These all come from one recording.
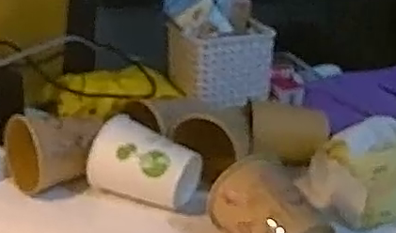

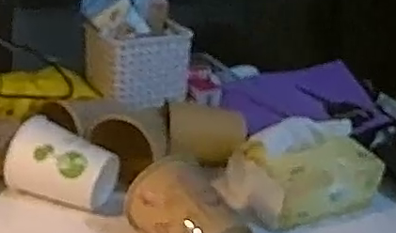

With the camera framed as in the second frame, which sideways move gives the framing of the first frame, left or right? Left
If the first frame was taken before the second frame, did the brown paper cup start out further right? Yes
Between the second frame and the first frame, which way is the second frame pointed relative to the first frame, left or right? Right
